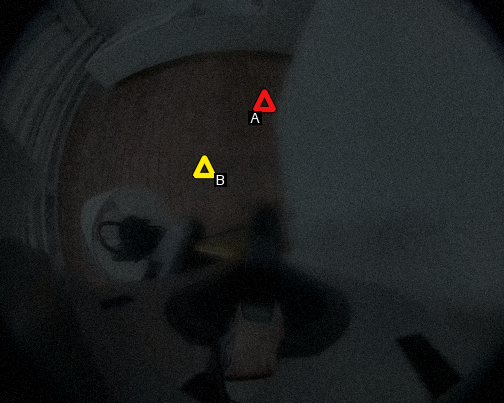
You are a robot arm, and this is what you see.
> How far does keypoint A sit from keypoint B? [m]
0.47 m
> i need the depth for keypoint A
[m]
0.57 m
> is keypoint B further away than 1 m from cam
no
